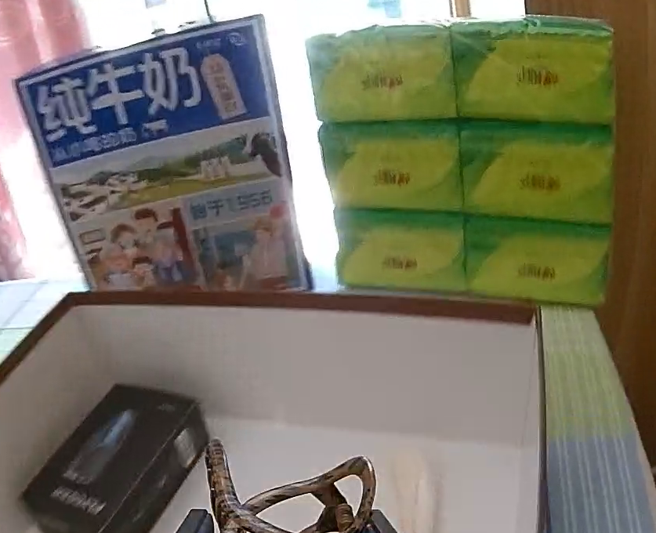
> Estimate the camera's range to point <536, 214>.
49.5 cm
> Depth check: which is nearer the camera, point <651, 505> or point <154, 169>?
point <651, 505>
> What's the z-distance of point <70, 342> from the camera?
42.7 cm
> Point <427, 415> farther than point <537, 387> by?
10.9 cm
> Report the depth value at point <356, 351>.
38.3 cm
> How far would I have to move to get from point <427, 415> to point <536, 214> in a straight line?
21.5 cm
